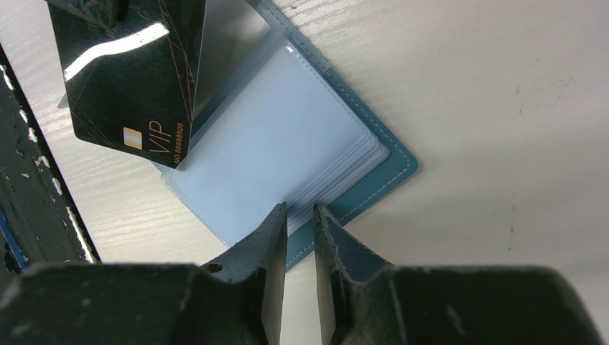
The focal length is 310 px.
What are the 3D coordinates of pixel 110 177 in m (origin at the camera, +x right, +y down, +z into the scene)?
(-0.115, 0.002, 0.184)

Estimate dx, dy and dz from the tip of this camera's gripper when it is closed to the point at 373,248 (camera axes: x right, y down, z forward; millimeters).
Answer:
(37, 20, 4)

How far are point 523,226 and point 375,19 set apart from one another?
11.0 centimetres

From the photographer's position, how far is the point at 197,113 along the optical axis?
15.4 centimetres

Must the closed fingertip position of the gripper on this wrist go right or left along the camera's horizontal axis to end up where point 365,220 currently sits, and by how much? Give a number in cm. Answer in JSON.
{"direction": "right", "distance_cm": 3.2}

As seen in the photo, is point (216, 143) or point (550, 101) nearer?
point (550, 101)

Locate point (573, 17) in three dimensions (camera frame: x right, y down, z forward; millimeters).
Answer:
(100, -57, 114)

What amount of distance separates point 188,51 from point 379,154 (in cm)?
8.8

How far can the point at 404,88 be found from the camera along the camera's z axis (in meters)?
0.133

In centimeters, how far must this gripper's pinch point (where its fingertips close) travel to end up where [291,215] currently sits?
0.7

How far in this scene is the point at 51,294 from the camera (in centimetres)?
3.2

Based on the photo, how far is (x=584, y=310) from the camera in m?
0.031

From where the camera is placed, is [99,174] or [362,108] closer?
[362,108]

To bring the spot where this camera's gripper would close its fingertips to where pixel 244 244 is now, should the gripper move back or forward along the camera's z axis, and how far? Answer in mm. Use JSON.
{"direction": "back", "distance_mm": 55}

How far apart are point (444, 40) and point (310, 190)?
0.085 metres

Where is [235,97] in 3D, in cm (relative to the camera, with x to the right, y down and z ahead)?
(-3.2, -3.6, 14.6)

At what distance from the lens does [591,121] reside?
120 millimetres

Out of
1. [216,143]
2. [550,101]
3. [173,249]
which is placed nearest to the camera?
[550,101]

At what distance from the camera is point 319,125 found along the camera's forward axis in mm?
139

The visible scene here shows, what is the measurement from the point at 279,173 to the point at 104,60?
0.277ft

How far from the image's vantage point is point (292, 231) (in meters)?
0.158

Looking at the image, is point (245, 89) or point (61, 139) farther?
point (61, 139)

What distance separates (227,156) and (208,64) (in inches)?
1.77

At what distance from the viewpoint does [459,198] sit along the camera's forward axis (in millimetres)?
138

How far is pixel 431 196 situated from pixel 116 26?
14.4cm

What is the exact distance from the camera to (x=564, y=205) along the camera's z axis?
0.129m

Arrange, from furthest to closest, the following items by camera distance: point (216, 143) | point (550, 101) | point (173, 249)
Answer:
1. point (173, 249)
2. point (216, 143)
3. point (550, 101)
